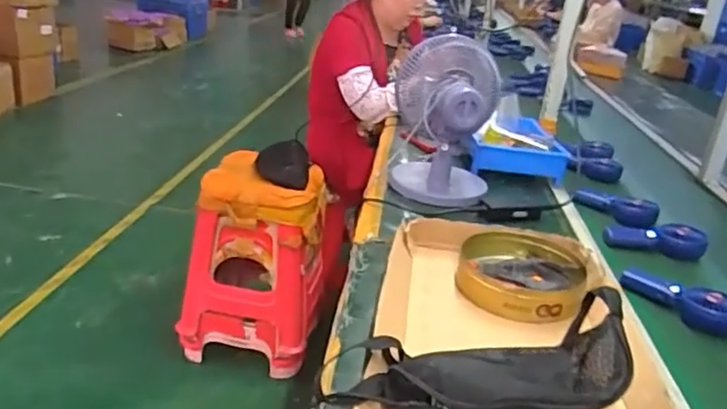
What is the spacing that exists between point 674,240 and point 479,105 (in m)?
0.425

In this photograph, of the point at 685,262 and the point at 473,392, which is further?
the point at 685,262

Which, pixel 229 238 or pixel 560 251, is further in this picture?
pixel 229 238

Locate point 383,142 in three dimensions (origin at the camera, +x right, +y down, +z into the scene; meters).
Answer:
(0.051, -0.158, 1.563)

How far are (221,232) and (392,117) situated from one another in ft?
1.896

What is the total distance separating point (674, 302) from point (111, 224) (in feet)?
6.811

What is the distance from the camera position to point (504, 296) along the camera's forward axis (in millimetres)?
837

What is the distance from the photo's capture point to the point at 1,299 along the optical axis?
6.355 ft

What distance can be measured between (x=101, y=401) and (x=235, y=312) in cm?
40.1

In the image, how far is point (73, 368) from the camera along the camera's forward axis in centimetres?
167.5

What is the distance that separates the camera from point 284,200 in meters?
1.585

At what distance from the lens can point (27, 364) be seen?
1.662 m

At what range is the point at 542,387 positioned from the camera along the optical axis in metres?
0.613

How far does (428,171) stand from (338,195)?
638 millimetres

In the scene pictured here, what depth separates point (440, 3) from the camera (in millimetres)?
1679

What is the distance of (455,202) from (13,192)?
2.080 m

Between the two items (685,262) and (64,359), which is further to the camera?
(64,359)

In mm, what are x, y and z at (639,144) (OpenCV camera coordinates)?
(854, -186, 1875)

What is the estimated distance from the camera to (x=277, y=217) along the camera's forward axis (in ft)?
5.255

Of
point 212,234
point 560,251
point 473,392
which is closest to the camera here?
point 473,392

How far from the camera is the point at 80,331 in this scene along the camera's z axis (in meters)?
1.773

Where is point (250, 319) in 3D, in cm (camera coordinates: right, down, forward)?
(-30.8, 31.3, 168.4)

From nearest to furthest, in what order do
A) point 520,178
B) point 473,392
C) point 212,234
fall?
point 473,392, point 520,178, point 212,234
